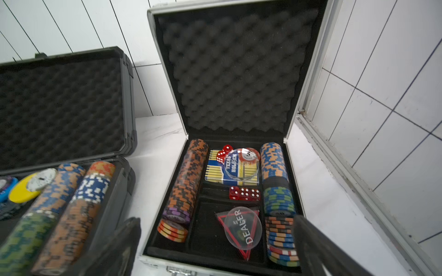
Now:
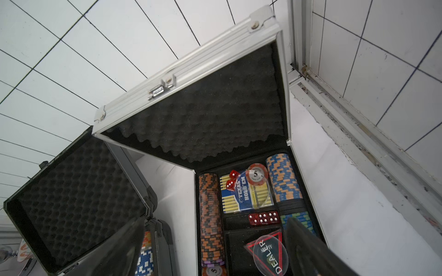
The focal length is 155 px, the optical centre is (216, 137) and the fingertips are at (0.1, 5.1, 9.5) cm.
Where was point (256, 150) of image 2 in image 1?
[255, 136]
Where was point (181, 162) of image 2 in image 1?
[182, 117]
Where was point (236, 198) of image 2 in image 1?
[222, 168]
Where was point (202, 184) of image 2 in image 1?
[192, 145]
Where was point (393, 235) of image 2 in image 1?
[363, 240]
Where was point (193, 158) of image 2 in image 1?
[194, 120]
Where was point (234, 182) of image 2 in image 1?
[225, 153]
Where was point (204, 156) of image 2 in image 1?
[204, 124]
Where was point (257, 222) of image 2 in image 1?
[238, 194]
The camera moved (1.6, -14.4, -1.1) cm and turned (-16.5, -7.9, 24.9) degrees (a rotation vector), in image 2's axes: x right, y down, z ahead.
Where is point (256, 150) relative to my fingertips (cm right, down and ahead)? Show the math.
Same point in image 1: (255, 136)
Lens distortion: small
Corrected for the turn = (255, 136) rotated by (16.5, 7.9, -24.9) degrees = (267, 67)
Shift in y = 67 - 150 = -83 px
Pixels from centre = 67 - 137 = -70 px
Depth = (focal length · move down - pixels from centre · move ahead) / shift = (155 · (-14.4) - (-70) · (-1.1)) / (-83) = (-2232 - 77) / (-83) = -2309 / (-83) = 27.8 cm
Right of the camera ≈ 7.3 cm
Down from the camera ≈ 2.1 cm
From the fingertips = (right, down, depth) - fingertips = (7.3, 2.1, 27.8) - (0.1, 5.1, 9.5) = (7.2, -3.0, 18.3) cm
Would the fingertips close on that exact spot? no
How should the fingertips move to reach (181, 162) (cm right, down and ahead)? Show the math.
Same point in image 1: (182, 117)
Lens distortion: small
Corrected for the turn = (182, 117) rotated by (16.5, 7.9, -24.9) degrees = (187, 84)
Shift in y = 84 - 162 = -78 px
Pixels from centre = 84 - 137 = -53 px
Depth = (focal length · move down - pixels from centre · move ahead) / shift = (155 · (-14.4) - (-53) · (-1.1)) / (-78) = (-2232 - 58.3) / (-78) = -2290.3 / (-78) = 29.4 cm
Right of the camera ≈ -6.6 cm
Down from the camera ≈ 4.5 cm
From the fingertips = (right, down, depth) - fingertips = (-6.6, 4.5, 29.4) - (0.1, 5.1, 9.5) = (-6.7, -0.6, 19.9) cm
Would the fingertips close on that exact spot? no
